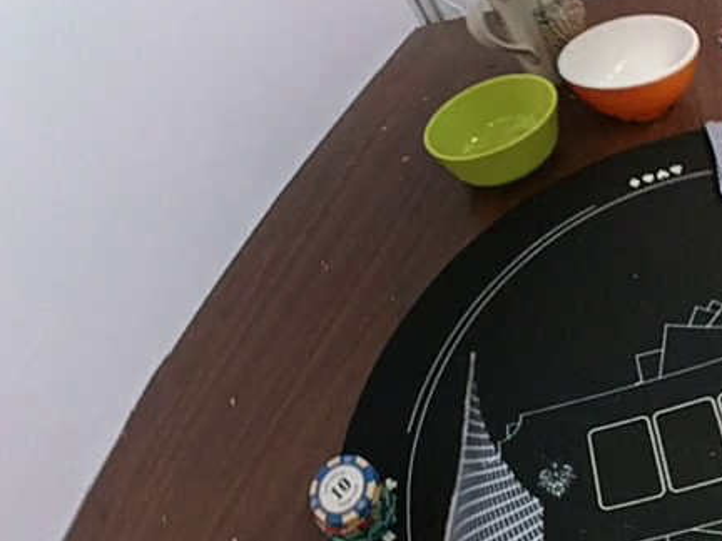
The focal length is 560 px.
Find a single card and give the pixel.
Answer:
[490,508]

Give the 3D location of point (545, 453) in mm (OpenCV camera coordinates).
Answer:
(96, 97, 273)

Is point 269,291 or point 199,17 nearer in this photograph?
point 269,291

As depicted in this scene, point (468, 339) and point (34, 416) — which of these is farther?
point (34, 416)

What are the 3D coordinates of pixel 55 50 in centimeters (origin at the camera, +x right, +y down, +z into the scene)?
(-29.0, -20.3, 45.2)

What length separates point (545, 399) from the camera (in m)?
0.294

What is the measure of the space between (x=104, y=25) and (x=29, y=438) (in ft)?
1.284

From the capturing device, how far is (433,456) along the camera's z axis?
0.309 m

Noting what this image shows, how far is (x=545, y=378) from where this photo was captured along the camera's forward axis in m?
0.304

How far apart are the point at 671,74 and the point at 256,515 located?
423 mm

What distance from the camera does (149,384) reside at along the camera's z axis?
0.528m

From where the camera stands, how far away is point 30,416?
17.74 inches

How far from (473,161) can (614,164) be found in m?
0.107

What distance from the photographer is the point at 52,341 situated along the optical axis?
0.468 metres

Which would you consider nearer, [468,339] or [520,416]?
[520,416]

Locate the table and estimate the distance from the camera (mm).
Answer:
(310,257), 518 mm

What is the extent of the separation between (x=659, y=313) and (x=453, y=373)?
0.429 feet

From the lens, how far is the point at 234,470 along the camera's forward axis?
38.9 centimetres

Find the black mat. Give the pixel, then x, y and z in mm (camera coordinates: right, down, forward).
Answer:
(694, 291), at (191, 11, 284)

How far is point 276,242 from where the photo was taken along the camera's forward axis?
1.861 ft
